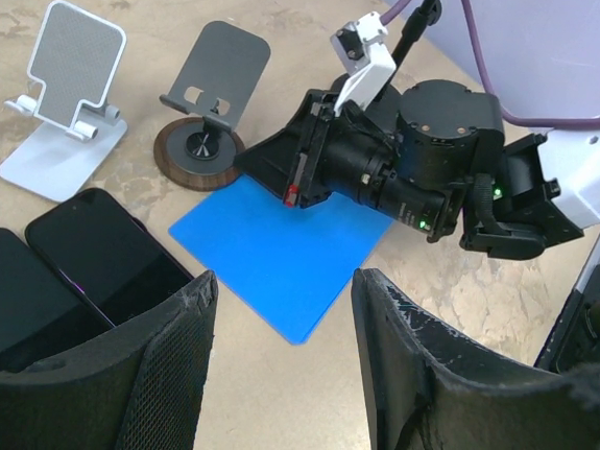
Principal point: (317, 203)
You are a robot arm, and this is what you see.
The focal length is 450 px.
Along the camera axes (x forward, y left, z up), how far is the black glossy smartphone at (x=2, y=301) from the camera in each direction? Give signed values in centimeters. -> (33.0, 23.4, -7.2)
